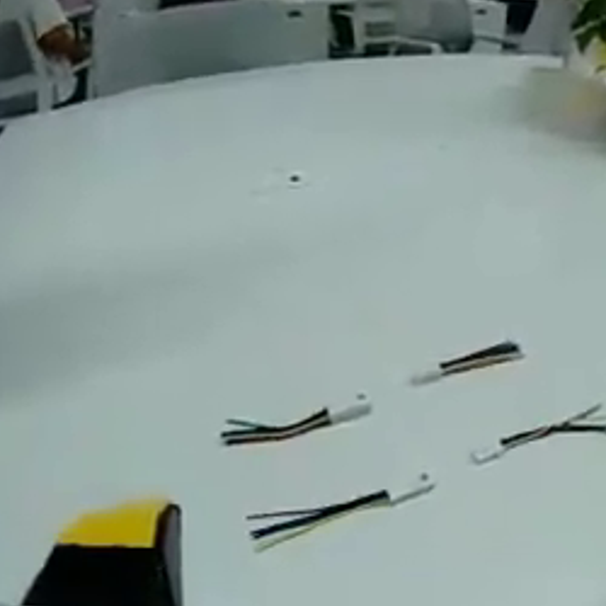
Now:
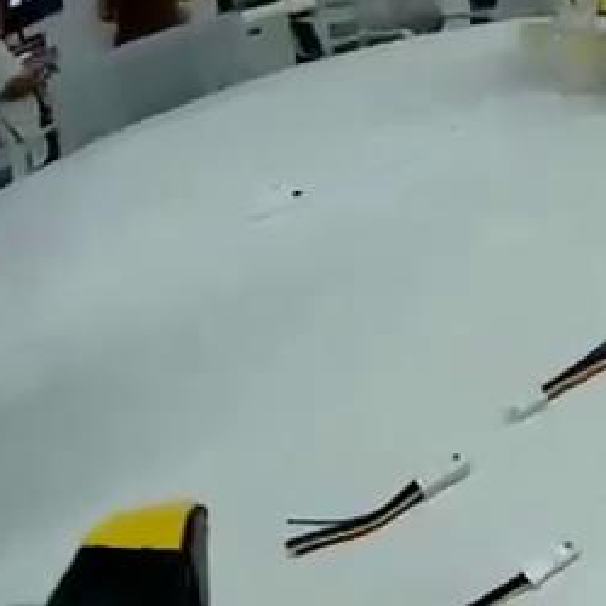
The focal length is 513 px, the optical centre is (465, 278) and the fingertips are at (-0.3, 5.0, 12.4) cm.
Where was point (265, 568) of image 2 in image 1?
[200, 450]
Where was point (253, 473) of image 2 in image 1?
[206, 383]
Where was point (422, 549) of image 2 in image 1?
[319, 458]
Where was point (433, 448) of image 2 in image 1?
[345, 388]
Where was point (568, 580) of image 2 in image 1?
[419, 504]
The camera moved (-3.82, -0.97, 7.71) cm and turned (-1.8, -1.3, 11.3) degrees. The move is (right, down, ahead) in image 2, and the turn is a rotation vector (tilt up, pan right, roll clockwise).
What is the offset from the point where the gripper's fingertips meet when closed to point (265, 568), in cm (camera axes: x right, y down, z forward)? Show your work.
Match in image 1: (200, 450)
Lens distortion: too large to triangulate
Estimated depth ≈ 19.2 cm
Right of the camera ≈ -9.1 cm
Down from the camera ≈ 13.1 cm
Offset = (right, down, depth) - fingertips = (-9.1, 13.1, 19.2) - (-0.3, 5.0, 12.4) = (-8.8, 8.1, 6.8) cm
Between the fingers? no
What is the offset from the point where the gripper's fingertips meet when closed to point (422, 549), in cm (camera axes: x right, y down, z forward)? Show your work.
Match in image 1: (319, 458)
Lens distortion: too large to triangulate
Estimated depth ≈ 20.1 cm
Right of the camera ≈ -1.9 cm
Down from the camera ≈ 11.8 cm
Offset = (right, down, depth) - fingertips = (-1.9, 11.8, 20.1) - (-0.3, 5.0, 12.4) = (-1.6, 6.8, 7.7) cm
Between the fingers? no
